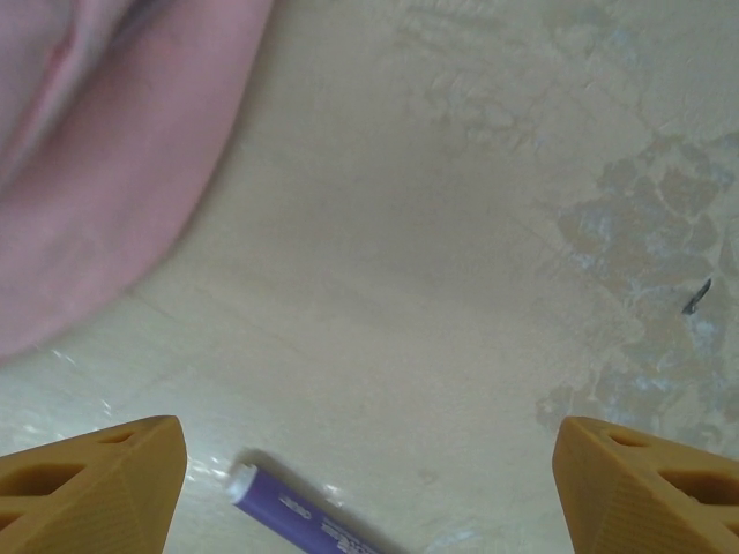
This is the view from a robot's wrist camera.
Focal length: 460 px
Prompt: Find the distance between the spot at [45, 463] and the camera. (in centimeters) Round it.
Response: 7

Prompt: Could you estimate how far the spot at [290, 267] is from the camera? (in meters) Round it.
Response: 0.18

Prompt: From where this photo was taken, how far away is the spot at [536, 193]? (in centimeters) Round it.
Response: 19

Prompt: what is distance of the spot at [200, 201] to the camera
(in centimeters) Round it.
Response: 17

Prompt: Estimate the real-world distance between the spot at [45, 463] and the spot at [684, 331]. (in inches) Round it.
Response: 10

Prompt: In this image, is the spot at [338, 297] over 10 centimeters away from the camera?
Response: Yes.

